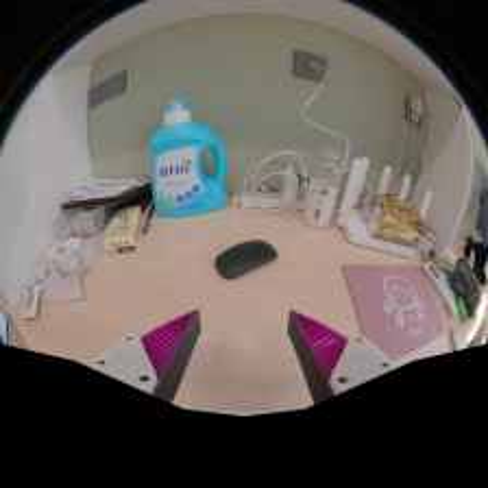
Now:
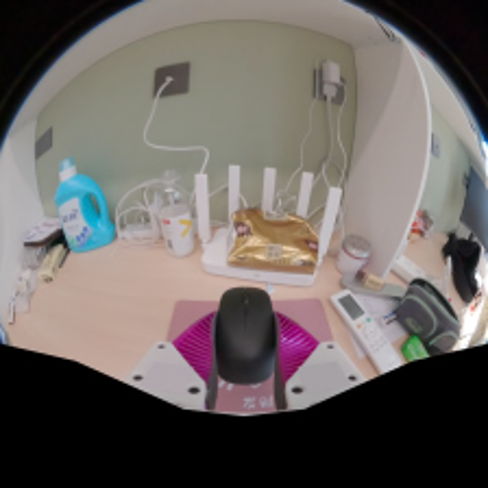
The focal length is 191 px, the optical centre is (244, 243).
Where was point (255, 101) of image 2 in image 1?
[373, 111]
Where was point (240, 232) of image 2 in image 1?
[383, 210]
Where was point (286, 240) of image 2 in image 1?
[405, 221]
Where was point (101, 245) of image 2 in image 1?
[210, 209]
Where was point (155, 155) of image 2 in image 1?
[289, 128]
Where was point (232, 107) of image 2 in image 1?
[358, 110]
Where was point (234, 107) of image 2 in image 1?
[359, 110]
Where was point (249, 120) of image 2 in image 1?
[368, 124]
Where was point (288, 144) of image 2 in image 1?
[389, 150]
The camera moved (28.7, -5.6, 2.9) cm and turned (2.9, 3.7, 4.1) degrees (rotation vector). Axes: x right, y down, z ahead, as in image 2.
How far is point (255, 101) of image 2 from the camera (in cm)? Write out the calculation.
Same point in image 1: (373, 111)
Lens distortion: too large to triangulate
Depth by eye ≈ 34.3 cm
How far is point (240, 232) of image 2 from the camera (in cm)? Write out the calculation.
Same point in image 1: (383, 210)
Lens distortion: too large to triangulate
Depth by eye ≈ 33.2 cm
